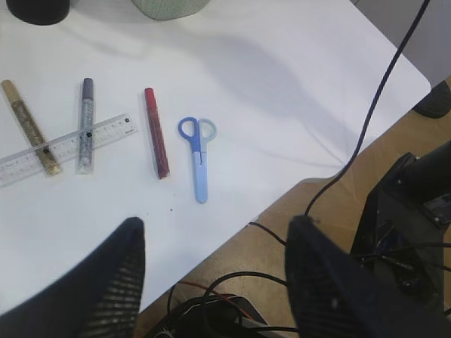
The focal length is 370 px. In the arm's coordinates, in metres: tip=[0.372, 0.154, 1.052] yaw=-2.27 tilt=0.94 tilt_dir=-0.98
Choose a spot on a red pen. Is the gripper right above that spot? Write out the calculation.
Red pen: pixel (152, 115)
Where the gripper would land: (105, 318)
Error right in the image ≈ 0.026 m
Error up in the image ≈ 0.238 m
Image right, in the arm's axes = (cos(yaw), sin(yaw)) = (cos(-2.27), sin(-2.27)) = (-0.644, -0.765)
Image up, in the arm's axes = (-sin(yaw), cos(yaw)) = (0.765, -0.644)
Move = error right × image right + error up × image up = 0.026 × (-0.644, -0.765) + 0.238 × (0.765, -0.644) = (0.165, -0.173) m
Target = tip + move = (0.372, 0.154) + (0.165, -0.173) = (0.537, -0.019) m
Distance to move = √(0.165² + (-0.173)²) = 0.239 m
Lined up (within 0.02 m)? 0.239 ≥ 0.02, so no
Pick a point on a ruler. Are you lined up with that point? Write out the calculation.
Ruler: pixel (20, 165)
Where the gripper would land: (105, 318)
Error right in the image ≈ -0.108 m
Error up in the image ≈ 0.144 m
Image right, in the arm's axes = (cos(yaw), sin(yaw)) = (cos(-2.27), sin(-2.27)) = (-0.644, -0.765)
Image up, in the arm's axes = (-sin(yaw), cos(yaw)) = (0.765, -0.644)
Move = error right × image right + error up × image up = -0.108 × (-0.644, -0.765) + 0.144 × (0.765, -0.644) = (0.180, -0.010) m
Target = tip + move = (0.372, 0.154) + (0.180, -0.010) = (0.552, 0.144) m
Distance to move = √(0.180² + (-0.010)²) = 0.180 m
Lined up (within 0.02 m)? 0.180 ≥ 0.02, so no
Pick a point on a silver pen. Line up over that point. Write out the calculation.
Silver pen: pixel (85, 148)
Where the gripper would land: (105, 318)
Error right in the image ≈ -0.048 m
Error up in the image ≈ 0.173 m
Image right, in the arm's axes = (cos(yaw), sin(yaw)) = (cos(-2.27), sin(-2.27)) = (-0.644, -0.765)
Image up, in the arm's axes = (-sin(yaw), cos(yaw)) = (0.765, -0.644)
Move = error right × image right + error up × image up = -0.048 × (-0.644, -0.765) + 0.173 × (0.765, -0.644) = (0.163, -0.075) m
Target = tip + move = (0.372, 0.154) + (0.163, -0.075) = (0.535, 0.079) m
Distance to move = √(0.163² + (-0.075)²) = 0.179 m
Lined up before the move (within 0.02 m)? 0.179 ≥ 0.02, so no
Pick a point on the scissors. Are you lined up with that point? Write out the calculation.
Scissors: pixel (198, 141)
Where the gripper would land: (105, 318)
Error right in the image ≈ 0.089 m
Error up in the image ≈ 0.213 m
Image right, in the arm's axes = (cos(yaw), sin(yaw)) = (cos(-2.27), sin(-2.27)) = (-0.644, -0.765)
Image up, in the arm's axes = (-sin(yaw), cos(yaw)) = (0.765, -0.644)
Move = error right × image right + error up × image up = 0.089 × (-0.644, -0.765) + 0.213 × (0.765, -0.644) = (0.106, -0.205) m
Target = tip + move = (0.372, 0.154) + (0.106, -0.205) = (0.478, -0.051) m
Distance to move = √(0.106² + (-0.205)²) = 0.231 m
Lined up (within 0.02 m)? 0.231 ≥ 0.02, so no
